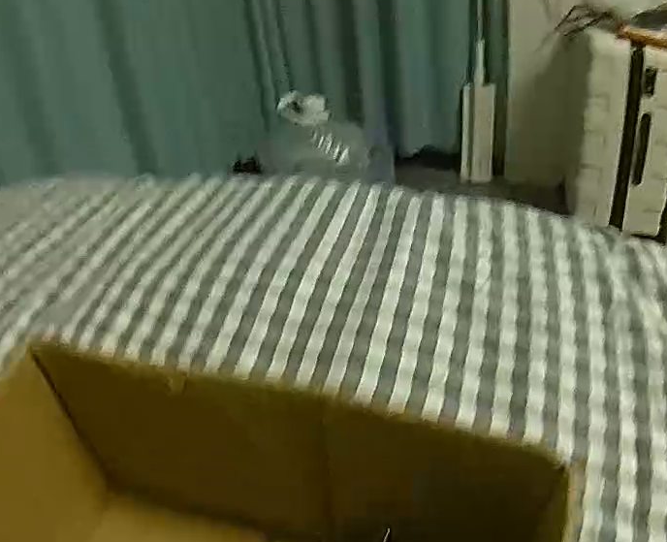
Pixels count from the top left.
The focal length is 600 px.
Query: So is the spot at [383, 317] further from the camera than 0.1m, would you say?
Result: Yes
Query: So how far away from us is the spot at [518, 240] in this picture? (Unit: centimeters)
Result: The depth is 40.5cm.
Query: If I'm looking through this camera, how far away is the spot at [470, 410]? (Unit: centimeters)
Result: That's 29.9cm.
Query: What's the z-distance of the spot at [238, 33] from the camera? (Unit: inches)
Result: Approximately 80.9in.
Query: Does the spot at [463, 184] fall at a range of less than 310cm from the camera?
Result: Yes
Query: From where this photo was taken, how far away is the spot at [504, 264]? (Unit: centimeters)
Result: About 38.6cm from the camera.
